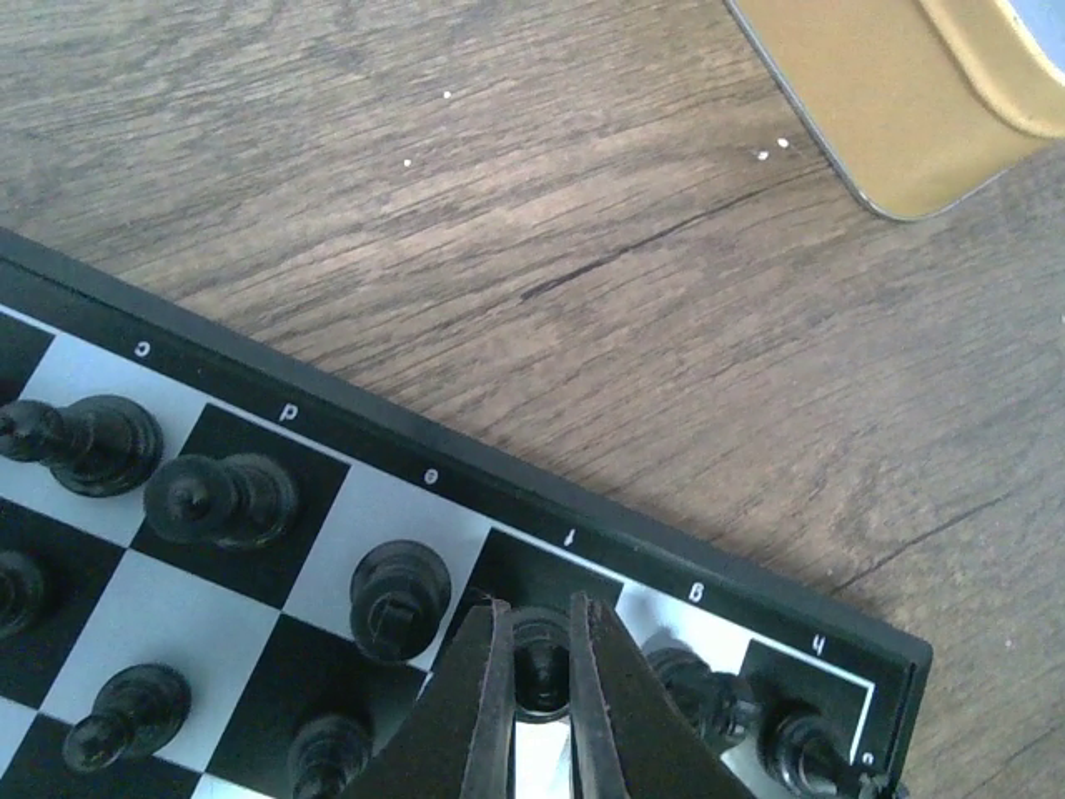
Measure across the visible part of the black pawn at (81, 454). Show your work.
Actual size ≈ 1.7 cm
Endpoints: (81, 400), (81, 493)
Apparent size = 493 − 400 = 93 px
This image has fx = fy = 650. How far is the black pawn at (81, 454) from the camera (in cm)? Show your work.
Distance = focal length × actual size ÷ apparent size = 650 × 1.7 ÷ 93 = 11.9 cm
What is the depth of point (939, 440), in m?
0.180
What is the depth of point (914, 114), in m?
0.158
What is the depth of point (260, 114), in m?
0.159
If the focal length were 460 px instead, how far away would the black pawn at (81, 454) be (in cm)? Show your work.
Distance = focal length × actual size ÷ apparent size = 460 × 1.7 ÷ 93 = 8.4 cm
